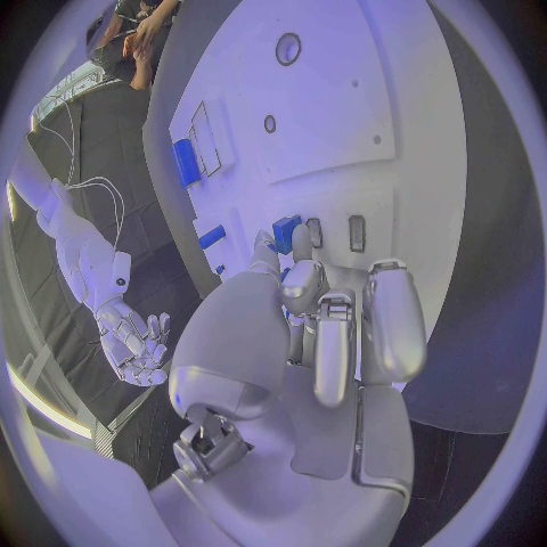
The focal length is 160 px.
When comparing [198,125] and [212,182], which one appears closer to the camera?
[198,125]

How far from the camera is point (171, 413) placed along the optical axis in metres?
0.660

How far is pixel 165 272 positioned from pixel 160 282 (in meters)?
0.064

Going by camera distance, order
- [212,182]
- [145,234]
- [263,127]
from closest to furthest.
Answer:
[263,127]
[212,182]
[145,234]

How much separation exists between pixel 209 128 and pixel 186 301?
1.160m

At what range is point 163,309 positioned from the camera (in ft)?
2.930

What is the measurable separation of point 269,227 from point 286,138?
0.258 feet

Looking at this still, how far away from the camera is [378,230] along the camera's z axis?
93 mm

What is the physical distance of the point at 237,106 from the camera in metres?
0.120

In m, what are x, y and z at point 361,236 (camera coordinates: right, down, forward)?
(0.063, -0.023, 0.103)

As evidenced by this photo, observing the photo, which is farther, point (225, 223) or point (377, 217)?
point (225, 223)

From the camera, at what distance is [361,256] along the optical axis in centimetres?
11.0

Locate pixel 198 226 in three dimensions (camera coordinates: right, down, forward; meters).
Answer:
(-0.150, -0.076, 0.271)

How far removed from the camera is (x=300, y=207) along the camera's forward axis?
12.9cm

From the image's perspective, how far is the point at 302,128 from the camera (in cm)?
9.3

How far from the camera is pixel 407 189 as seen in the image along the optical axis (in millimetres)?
73

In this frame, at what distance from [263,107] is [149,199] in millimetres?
1058

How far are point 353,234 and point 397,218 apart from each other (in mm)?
34

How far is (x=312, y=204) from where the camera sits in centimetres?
12.0

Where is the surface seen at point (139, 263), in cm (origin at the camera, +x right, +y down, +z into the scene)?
(-84.7, -5.7, 73.6)

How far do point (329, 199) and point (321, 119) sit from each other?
0.157 feet

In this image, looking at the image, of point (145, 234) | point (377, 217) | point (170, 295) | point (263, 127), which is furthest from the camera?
point (170, 295)
